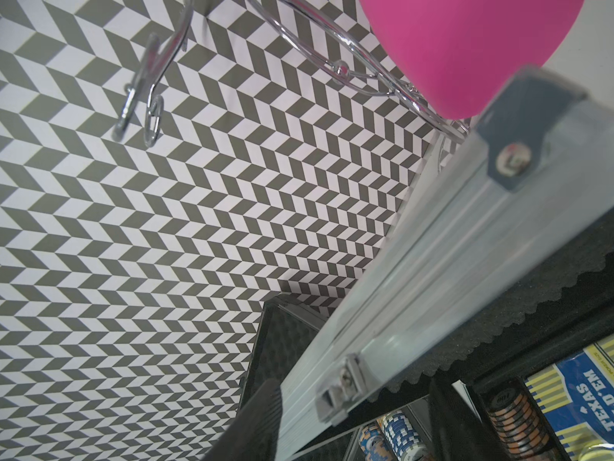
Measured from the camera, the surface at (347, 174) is 16.7 inches away.
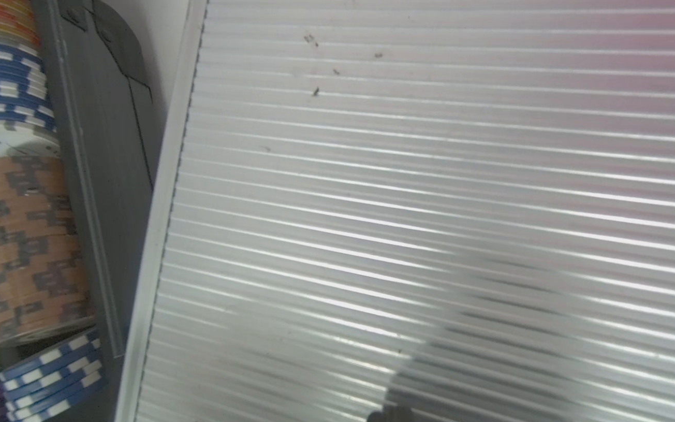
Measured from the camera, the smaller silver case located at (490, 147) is 3.4 inches away.
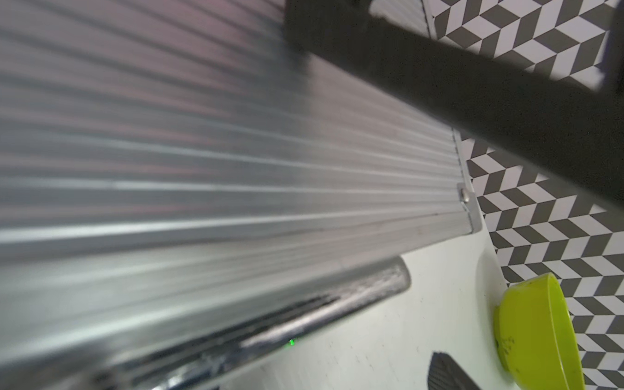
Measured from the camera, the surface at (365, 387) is 6.3 inches away.
